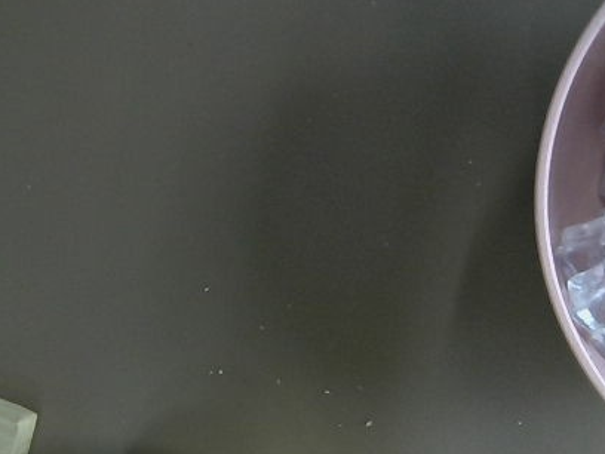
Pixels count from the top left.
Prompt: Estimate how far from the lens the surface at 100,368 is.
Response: That's 34.2 cm.

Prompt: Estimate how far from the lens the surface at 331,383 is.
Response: That's 32.4 cm.

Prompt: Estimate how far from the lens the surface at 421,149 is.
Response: That's 31.2 cm.

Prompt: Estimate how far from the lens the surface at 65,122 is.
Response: That's 33.8 cm.

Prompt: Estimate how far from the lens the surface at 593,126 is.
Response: That's 27.4 cm.

